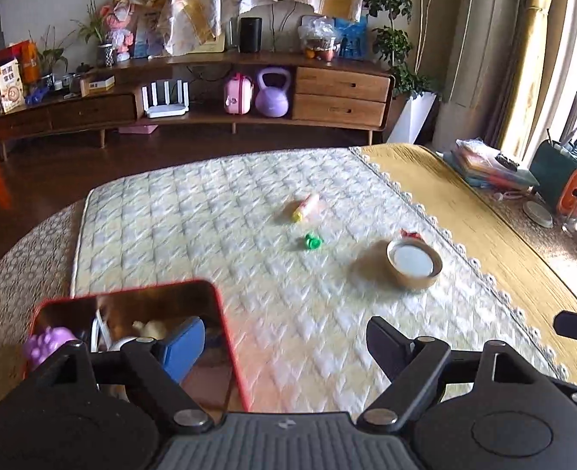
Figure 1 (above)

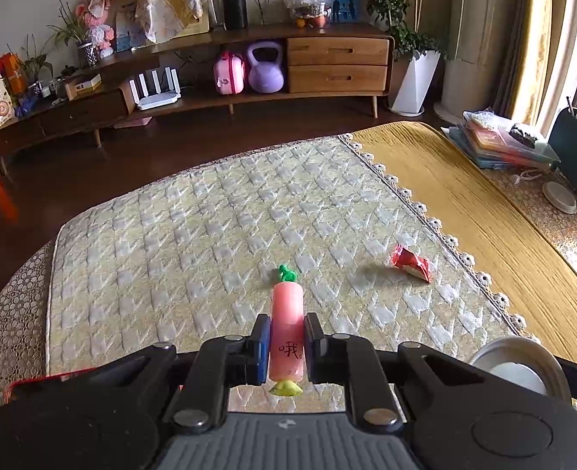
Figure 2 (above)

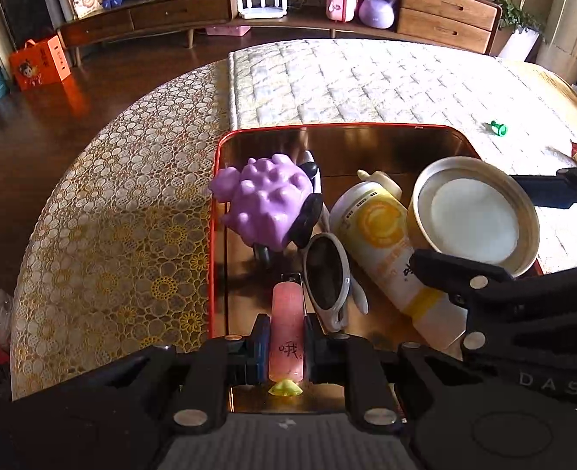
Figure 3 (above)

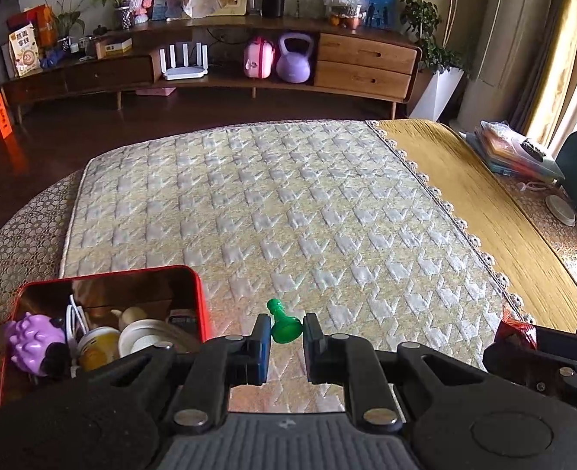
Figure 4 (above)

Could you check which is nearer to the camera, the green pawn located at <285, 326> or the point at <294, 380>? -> The green pawn located at <285, 326>
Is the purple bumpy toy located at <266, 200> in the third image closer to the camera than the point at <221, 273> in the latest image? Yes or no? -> Yes
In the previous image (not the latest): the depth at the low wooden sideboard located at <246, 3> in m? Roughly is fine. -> ~1.4 metres
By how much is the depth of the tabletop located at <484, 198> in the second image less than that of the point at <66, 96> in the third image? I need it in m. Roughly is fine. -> 0.9 metres
